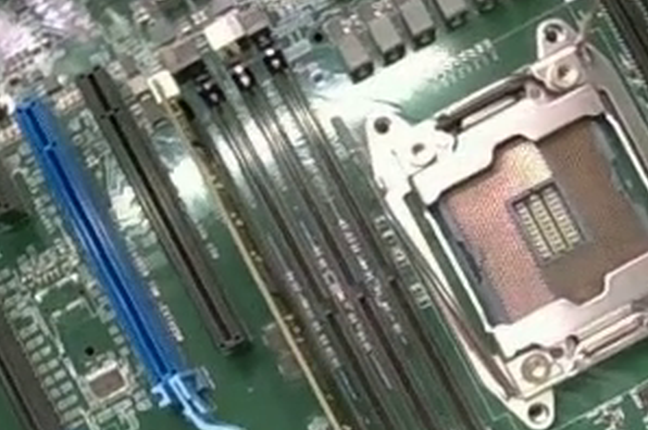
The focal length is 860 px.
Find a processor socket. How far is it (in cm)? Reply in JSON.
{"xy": [536, 198], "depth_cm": 24.6}
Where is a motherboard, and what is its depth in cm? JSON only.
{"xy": [292, 248], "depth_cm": 24.6}
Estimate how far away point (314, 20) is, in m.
0.250
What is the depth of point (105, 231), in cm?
24.2
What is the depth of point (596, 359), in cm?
24.2
